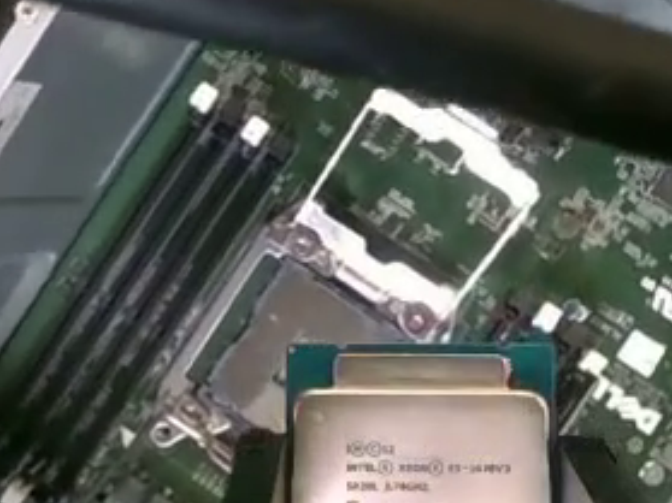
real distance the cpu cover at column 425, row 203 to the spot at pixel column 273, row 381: 8 cm
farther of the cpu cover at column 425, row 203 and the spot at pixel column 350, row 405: the cpu cover at column 425, row 203
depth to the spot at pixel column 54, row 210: 30 cm
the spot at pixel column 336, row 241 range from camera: 32 cm
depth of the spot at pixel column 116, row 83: 28 cm
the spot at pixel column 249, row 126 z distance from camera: 31 cm
